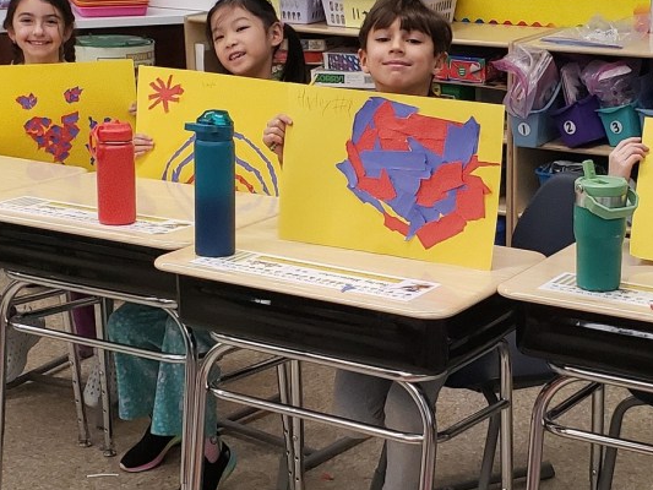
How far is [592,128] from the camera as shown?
3.84 meters

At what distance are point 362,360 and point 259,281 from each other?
0.71 feet

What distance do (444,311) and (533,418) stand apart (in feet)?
0.88

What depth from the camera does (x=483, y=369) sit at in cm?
260

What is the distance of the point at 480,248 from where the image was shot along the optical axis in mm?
2295

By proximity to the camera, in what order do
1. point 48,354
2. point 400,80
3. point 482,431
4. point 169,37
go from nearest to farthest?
point 400,80, point 482,431, point 48,354, point 169,37

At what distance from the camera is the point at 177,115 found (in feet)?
9.70

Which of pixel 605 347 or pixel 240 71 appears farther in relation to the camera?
pixel 240 71

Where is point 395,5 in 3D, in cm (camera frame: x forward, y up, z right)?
(276, 49, 14)

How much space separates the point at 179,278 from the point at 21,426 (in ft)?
4.33

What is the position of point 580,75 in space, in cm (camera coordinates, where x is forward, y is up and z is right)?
(384, 49, 73)

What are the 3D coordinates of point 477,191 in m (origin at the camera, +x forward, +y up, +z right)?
(2.29, 0.09, 0.26)

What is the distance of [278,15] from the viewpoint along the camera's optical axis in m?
4.36

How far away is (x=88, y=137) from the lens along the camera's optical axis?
3.30 m

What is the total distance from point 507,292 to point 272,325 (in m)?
0.41

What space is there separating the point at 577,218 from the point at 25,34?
6.06 ft

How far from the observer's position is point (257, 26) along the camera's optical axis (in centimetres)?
318

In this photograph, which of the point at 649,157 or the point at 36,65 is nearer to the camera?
the point at 649,157

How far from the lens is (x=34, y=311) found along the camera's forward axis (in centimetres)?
299

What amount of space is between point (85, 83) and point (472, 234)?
4.29ft

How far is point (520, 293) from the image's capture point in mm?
2103

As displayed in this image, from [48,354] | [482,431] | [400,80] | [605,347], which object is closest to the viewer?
[605,347]
